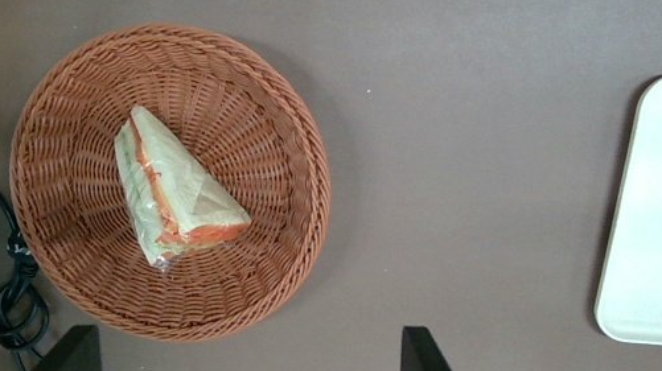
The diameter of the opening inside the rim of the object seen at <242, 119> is 27.2 centimetres.
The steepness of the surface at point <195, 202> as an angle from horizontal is 87 degrees.
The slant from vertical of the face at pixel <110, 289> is 32 degrees.
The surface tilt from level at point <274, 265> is 61 degrees.
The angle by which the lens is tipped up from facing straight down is 14 degrees.
